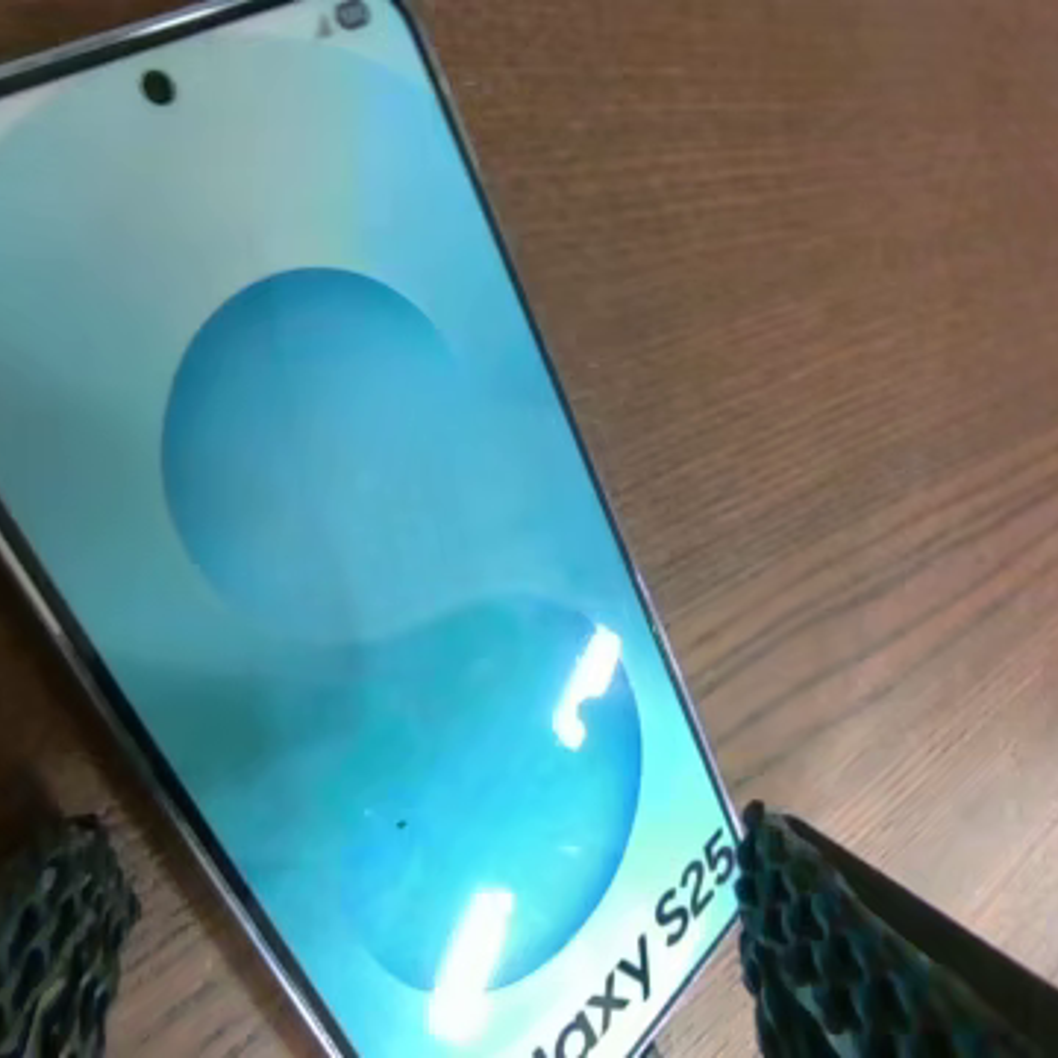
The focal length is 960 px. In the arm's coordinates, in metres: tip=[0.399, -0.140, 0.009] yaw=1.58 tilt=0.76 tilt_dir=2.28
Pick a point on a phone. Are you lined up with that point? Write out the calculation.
Phone: pixel (151, 236)
Where the gripper would land, going straight down: (343, 827)
Error right in the picture ≈ -0.023 m
Error up in the picture ≈ 0.062 m
Picture right, in the arm's axes = (cos(yaw), sin(yaw)) = (cos(1.58), sin(1.58)) = (-0.009, 1.000)
Picture up, in the arm's axes = (-sin(yaw), cos(yaw)) = (-1.000, -0.009)
Move = error right * picture right + error up * picture up = -0.023 * (-0.009, 1.000) + 0.062 * (-1.000, -0.009) = (-0.062, -0.024) m
Target = tip + move = (0.399, -0.140) + (-0.062, -0.024) = (0.337, -0.164) m
Length of the move = sqrt((-0.062)^2 + (-0.024)^2) = 0.066 m
Lined up (within 0.02 m)? 0.066 >= 0.02, so no
